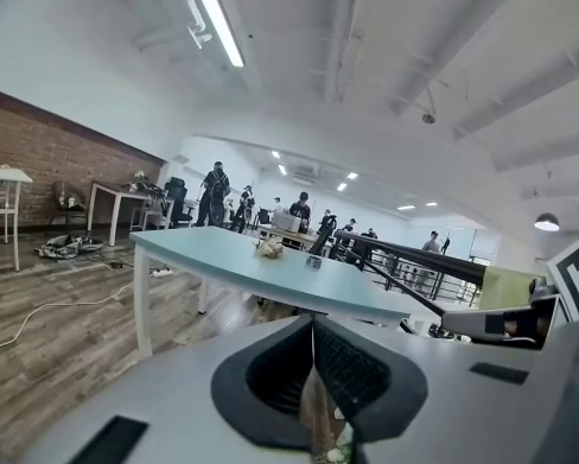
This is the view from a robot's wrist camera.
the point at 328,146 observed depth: 2.97 meters
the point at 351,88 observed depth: 2.56 meters
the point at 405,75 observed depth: 1.89 meters
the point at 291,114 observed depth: 3.01 meters
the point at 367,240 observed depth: 1.64 meters
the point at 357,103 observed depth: 2.82 meters
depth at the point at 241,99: 3.10 meters
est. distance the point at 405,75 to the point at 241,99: 3.02 meters
